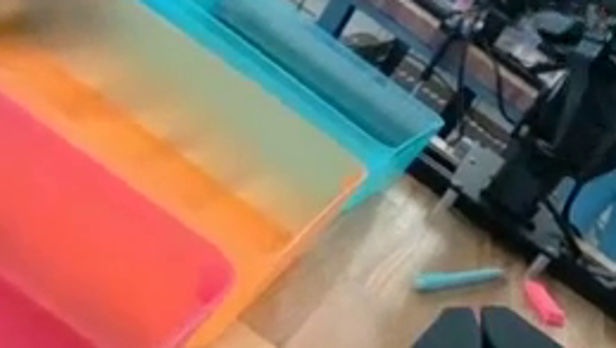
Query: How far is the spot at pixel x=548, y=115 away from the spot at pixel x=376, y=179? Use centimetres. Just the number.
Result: 21.4
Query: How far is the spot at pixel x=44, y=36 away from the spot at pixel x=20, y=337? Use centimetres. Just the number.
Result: 28.2
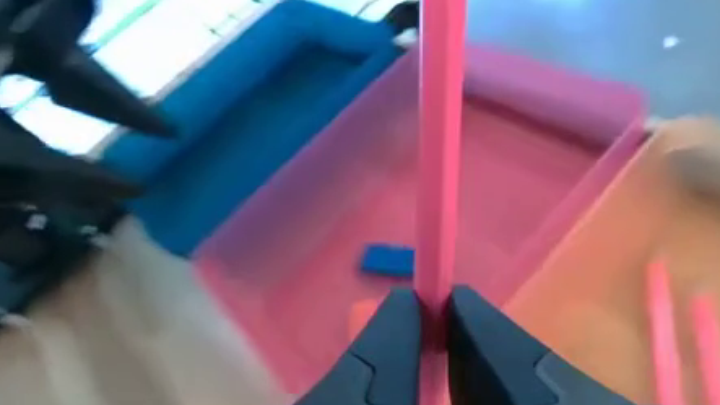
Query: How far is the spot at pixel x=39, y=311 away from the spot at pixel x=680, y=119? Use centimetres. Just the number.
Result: 56.9
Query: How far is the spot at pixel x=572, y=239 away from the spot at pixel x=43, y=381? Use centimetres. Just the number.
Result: 45.1
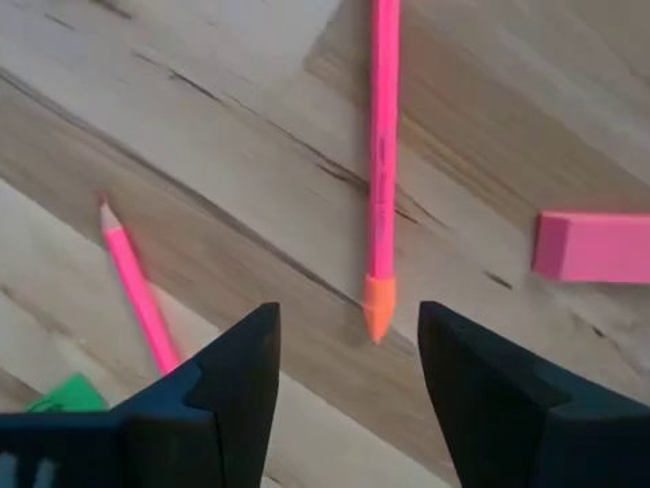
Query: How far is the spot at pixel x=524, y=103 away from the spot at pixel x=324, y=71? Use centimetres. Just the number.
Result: 6.2
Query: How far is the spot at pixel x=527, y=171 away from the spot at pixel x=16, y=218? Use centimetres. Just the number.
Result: 19.2
